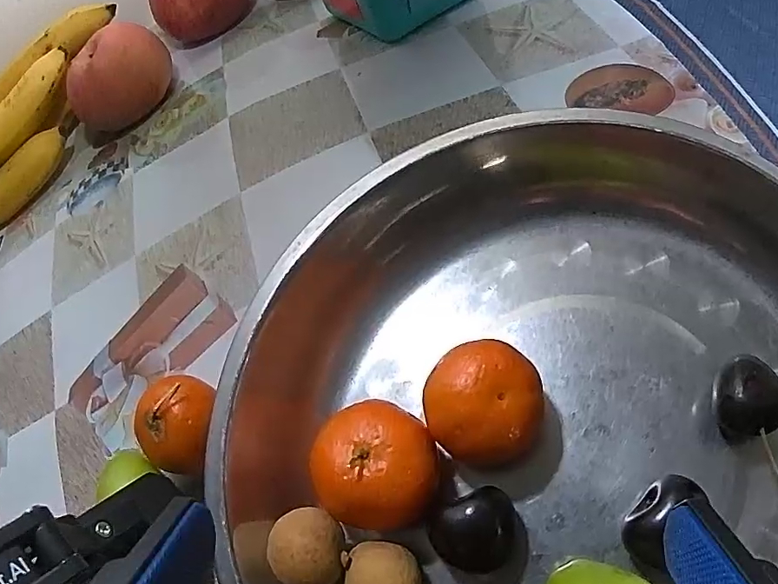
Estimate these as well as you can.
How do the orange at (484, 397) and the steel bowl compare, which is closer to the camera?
Comparing how far the orange at (484, 397) and the steel bowl are from the camera, the nearer is the orange.
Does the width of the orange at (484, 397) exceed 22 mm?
yep
